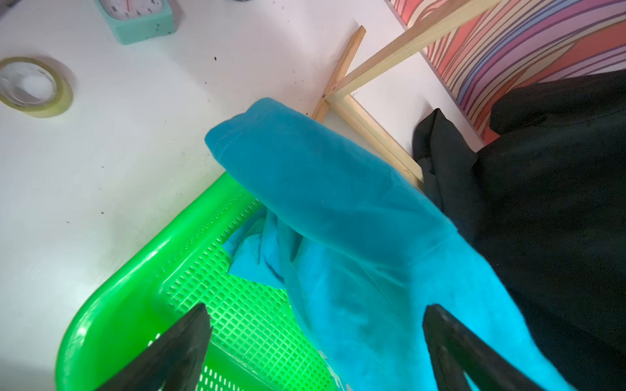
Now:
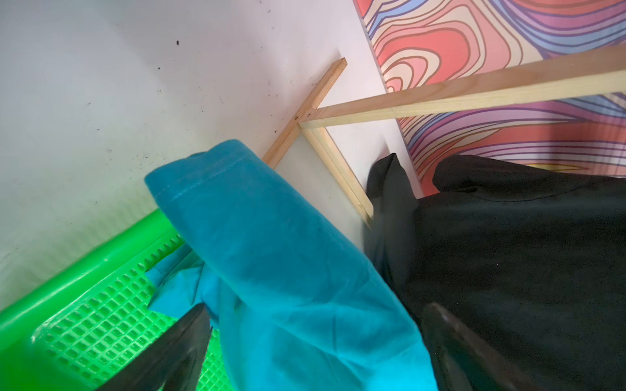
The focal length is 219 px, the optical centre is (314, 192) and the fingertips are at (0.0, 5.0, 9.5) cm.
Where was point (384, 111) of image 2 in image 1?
[399, 51]
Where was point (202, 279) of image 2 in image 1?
[263, 242]
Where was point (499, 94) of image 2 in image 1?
out of view
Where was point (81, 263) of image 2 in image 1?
[172, 224]
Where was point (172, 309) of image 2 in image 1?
[245, 271]
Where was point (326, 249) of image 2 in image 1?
[349, 165]
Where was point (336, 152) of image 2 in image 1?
[368, 119]
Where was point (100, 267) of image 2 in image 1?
[186, 225]
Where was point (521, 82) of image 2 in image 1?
out of view
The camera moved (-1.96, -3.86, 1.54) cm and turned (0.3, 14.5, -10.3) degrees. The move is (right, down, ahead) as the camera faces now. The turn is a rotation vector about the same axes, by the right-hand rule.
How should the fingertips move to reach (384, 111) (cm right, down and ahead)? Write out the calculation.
Same point in image 1: (399, 51)
Lens distortion: small, but non-square pixels can throw off triangulation
Estimated depth ≈ 20.7 cm
Right of the camera ≈ 6.7 cm
Down from the camera ≈ -7.2 cm
Offset = (right, down, depth) - fingertips = (6.7, -7.2, 20.7) - (0.0, 5.0, 9.5) = (6.7, -12.2, 11.2) cm
Is that point where the fingertips would close? no
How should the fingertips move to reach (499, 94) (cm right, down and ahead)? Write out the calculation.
Same point in image 1: out of view, so can't triangulate
Estimated depth ≈ 14.5 cm
Right of the camera ≈ 12.3 cm
Down from the camera ≈ -6.1 cm
Offset = (right, down, depth) - fingertips = (12.3, -6.1, 14.5) - (0.0, 5.0, 9.5) = (12.3, -11.1, 5.0) cm
Is that point where the fingertips would close? no
